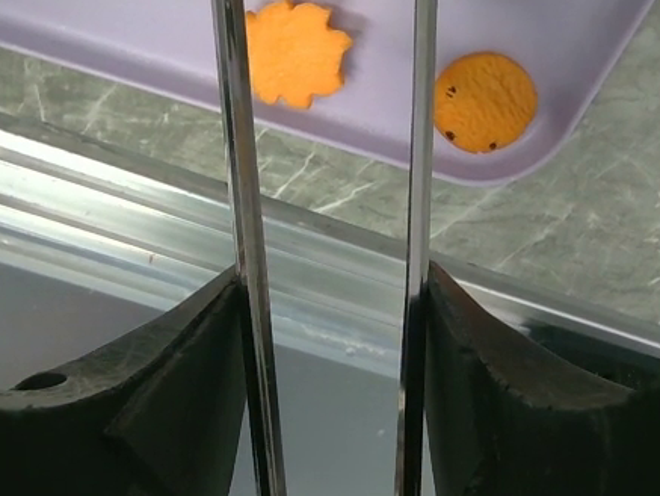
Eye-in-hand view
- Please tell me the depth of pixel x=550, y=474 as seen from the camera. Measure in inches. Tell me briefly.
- The depth of pixel x=550, y=474 is 2.1 in.
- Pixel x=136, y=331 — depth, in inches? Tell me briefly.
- Pixel x=136, y=331 sits 4.0 in from the camera.
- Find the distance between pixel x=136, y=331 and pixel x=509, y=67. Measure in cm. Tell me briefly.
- Pixel x=136, y=331 and pixel x=509, y=67 sit about 17.4 cm from each other.
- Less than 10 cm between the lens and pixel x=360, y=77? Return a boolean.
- false
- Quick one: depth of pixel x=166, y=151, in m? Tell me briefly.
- Seen from the camera, pixel x=166, y=151 lies at a depth of 0.271 m.
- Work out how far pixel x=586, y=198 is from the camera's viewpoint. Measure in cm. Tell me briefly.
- From where the picture was taken, pixel x=586, y=198 is about 26.3 cm away.
